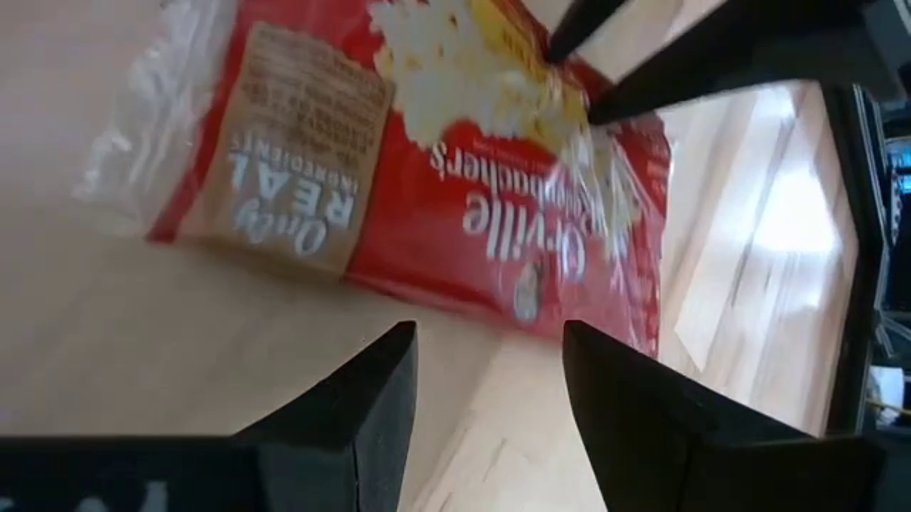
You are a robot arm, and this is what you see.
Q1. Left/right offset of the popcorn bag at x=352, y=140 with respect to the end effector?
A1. Should be 1.3 in left.

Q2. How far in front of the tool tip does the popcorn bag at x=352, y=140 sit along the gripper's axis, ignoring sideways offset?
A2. 0.5 in along the approach axis.

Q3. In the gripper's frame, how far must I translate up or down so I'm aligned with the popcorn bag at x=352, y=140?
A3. It's 1.7 in up.

